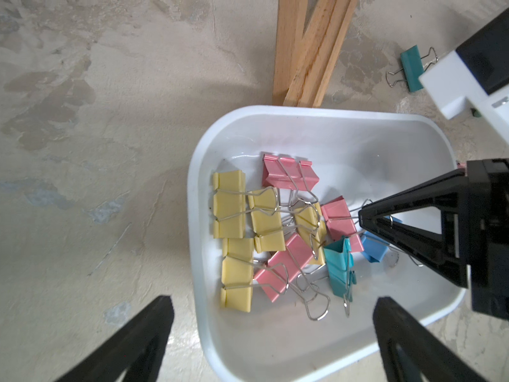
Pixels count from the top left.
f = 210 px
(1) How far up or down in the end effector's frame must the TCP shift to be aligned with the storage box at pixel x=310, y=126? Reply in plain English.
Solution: In the gripper's own frame, the vertical correction needed to align with the storage box at pixel x=310, y=126 is 0.051 m up.
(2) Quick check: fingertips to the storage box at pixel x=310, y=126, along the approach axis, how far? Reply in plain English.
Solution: Projected onto the approach axis, the distance from the fingertips to the storage box at pixel x=310, y=126 comes to 0.107 m.
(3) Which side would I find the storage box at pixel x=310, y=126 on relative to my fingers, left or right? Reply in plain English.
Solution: In this image, the storage box at pixel x=310, y=126 sits on the gripper's right.
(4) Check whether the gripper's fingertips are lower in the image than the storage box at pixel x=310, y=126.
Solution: Yes.
